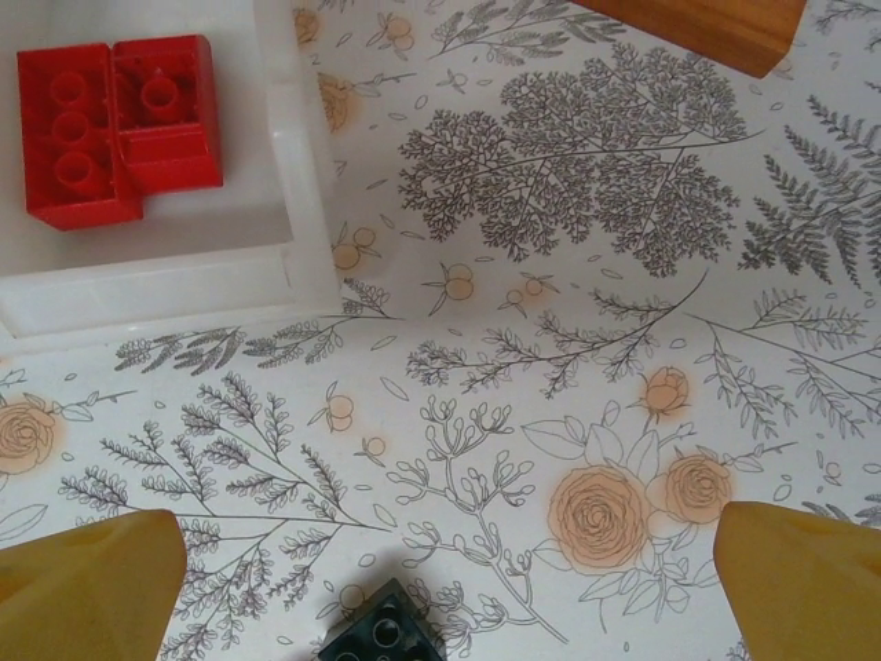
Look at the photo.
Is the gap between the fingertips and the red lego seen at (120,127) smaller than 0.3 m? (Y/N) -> Y
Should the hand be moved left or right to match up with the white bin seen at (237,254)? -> Left
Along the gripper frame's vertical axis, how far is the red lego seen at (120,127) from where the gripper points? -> Up by 0.057 m
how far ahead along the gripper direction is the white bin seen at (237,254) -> Approximately 0.095 m
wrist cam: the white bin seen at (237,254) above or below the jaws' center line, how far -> Up by 0.022 m
